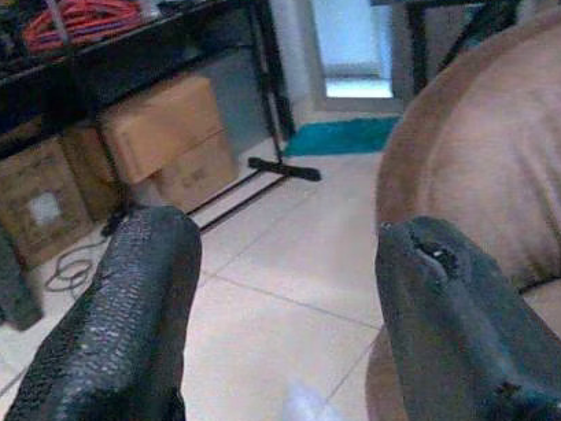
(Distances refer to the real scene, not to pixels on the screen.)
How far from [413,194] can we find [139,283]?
69.5cm

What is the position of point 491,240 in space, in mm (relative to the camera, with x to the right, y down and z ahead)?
(279, 39, 758)

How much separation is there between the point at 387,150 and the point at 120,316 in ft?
2.44

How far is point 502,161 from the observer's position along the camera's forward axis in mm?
752

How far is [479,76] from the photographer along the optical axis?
0.78 meters

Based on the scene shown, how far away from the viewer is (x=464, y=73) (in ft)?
2.60

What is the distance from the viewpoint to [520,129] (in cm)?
75.7

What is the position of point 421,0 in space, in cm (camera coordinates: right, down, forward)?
(26.7, -39.7, 106.3)

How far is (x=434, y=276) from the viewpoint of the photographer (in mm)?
82

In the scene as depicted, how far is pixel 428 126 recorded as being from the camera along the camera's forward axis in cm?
75.7

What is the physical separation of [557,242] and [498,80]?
237mm

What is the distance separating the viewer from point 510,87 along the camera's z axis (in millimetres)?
764

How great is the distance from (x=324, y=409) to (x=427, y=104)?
42.9 cm

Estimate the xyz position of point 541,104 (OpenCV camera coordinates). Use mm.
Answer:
(347, -141, 762)

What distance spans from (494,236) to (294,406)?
1.127ft

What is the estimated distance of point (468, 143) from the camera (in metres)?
0.74

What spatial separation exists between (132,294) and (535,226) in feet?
2.61

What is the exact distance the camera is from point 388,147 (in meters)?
0.78
